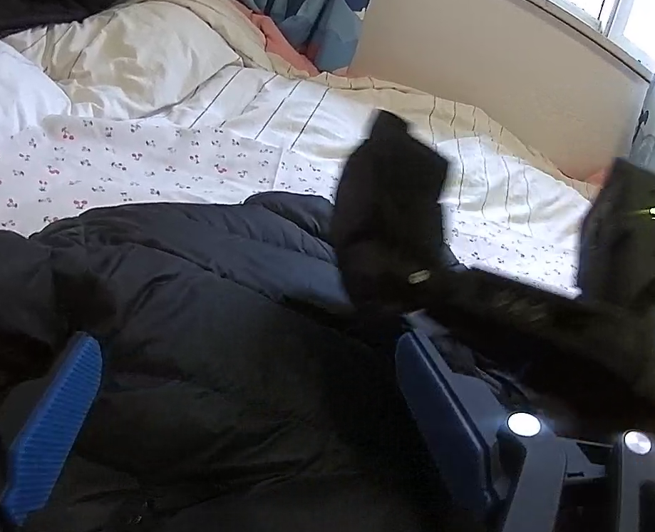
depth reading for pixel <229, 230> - 14.5 inches
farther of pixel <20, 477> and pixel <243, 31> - Pixel <243, 31>
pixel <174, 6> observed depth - 25.1 inches
